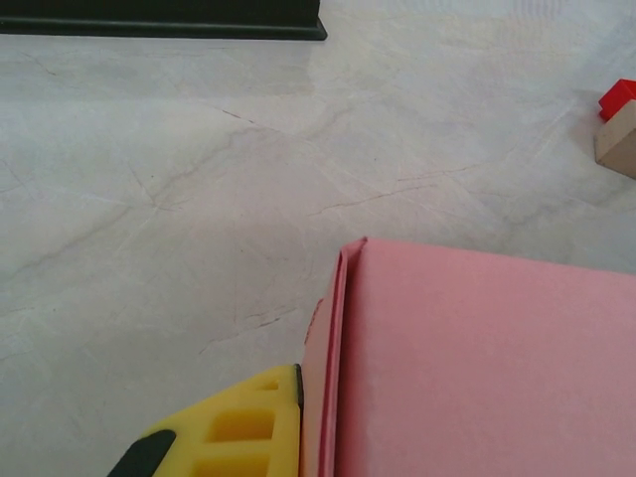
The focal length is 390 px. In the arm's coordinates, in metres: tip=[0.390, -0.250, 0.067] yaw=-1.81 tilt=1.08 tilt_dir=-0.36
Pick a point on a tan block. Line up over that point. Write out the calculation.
Tan block: at (614, 141)
Spot straight below the gripper: (284, 424)
Error right in the image ≈ 0.192 m
Error up in the image ≈ 0.156 m
Image right, in the arm's axes = (cos(yaw), sin(yaw)) = (cos(-1.81), sin(-1.81)) = (-0.237, -0.972)
Image up, in the arm's axes = (-sin(yaw), cos(yaw)) = (0.972, -0.237)
Move = error right × image right + error up × image up = 0.192 × (-0.237, -0.972) + 0.156 × (0.972, -0.237) = (0.106, -0.224) m
Target = tip + move = (0.390, -0.250) + (0.106, -0.224) = (0.496, -0.474) m
Length of the move = √(0.106² + (-0.224)²) = 0.248 m
Lined up before moving (within 0.02 m)? 0.248 ≥ 0.02, so no
